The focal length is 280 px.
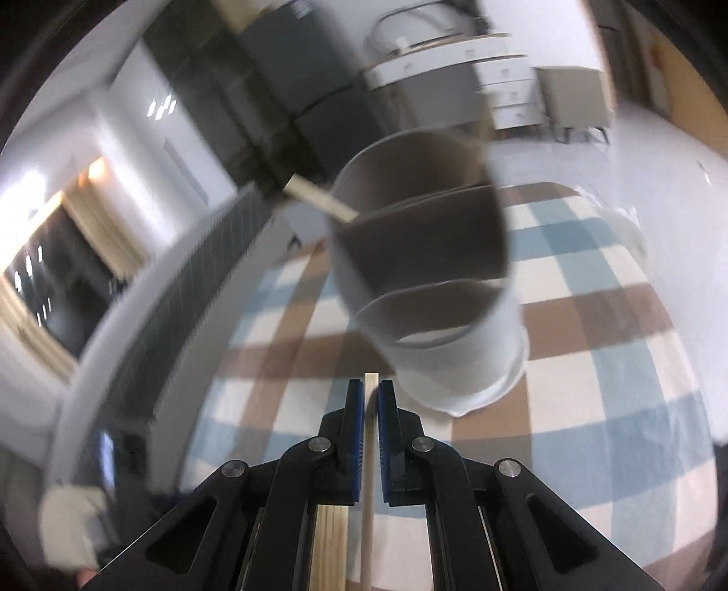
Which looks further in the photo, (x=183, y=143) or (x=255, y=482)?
(x=183, y=143)

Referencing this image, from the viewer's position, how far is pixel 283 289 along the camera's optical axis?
1.498ft

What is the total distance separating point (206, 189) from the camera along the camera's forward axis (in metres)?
1.995

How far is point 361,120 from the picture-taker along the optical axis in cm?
137.0

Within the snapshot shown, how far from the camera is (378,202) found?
17.7cm

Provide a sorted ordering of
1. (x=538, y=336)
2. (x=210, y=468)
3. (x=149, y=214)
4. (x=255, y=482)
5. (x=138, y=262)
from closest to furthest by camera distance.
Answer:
(x=255, y=482), (x=538, y=336), (x=210, y=468), (x=149, y=214), (x=138, y=262)

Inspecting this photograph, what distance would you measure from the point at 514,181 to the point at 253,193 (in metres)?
1.132

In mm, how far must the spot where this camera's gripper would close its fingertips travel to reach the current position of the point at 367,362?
152

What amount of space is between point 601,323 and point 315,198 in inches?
10.10

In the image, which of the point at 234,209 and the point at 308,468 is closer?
the point at 308,468

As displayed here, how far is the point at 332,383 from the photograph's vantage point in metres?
0.283

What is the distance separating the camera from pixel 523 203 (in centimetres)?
34.2

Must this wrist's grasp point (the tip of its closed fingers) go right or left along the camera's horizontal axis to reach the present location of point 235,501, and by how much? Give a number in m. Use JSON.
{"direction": "left", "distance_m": 0.035}

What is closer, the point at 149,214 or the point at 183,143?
the point at 183,143

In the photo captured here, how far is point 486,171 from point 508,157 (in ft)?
4.834

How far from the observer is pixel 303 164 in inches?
69.58

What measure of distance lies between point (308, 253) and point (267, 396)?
0.945ft

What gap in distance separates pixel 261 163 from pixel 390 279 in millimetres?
2125

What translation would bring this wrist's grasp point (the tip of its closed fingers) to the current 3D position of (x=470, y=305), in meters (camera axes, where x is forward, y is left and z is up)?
(0.012, -0.051, 0.042)

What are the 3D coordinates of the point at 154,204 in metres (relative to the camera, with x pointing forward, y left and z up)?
(1.881, 2.009, 1.037)

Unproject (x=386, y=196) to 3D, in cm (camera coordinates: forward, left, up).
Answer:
(17.7, -1.1, 8.0)

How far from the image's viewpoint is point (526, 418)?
17.8 centimetres

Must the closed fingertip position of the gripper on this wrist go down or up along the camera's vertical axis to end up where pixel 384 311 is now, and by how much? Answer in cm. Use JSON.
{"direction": "up", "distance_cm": 3.9}

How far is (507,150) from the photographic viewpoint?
1.257 meters

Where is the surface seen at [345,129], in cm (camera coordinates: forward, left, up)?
(143.1, 15.3, 112.9)

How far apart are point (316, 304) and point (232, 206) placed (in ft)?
2.672

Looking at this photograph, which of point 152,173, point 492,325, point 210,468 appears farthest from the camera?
point 152,173
